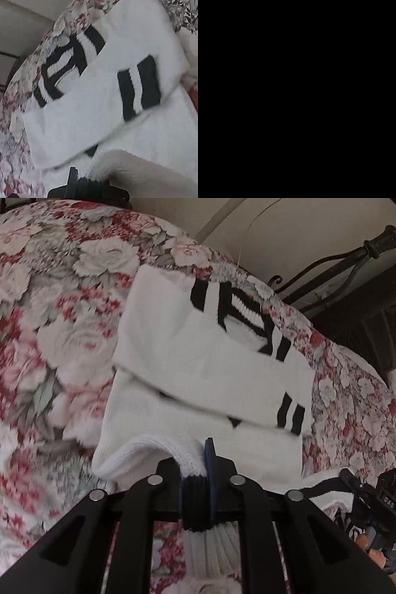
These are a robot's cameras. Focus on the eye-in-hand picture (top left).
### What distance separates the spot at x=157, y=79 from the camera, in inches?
around 8.7 inches

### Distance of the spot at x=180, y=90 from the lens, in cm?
around 19.7 centimetres

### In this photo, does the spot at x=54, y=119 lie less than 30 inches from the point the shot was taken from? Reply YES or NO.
YES

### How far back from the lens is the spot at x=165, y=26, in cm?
around 22.3 centimetres

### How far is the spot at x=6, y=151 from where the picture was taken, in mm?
around 536 millimetres

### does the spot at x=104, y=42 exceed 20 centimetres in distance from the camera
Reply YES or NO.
YES

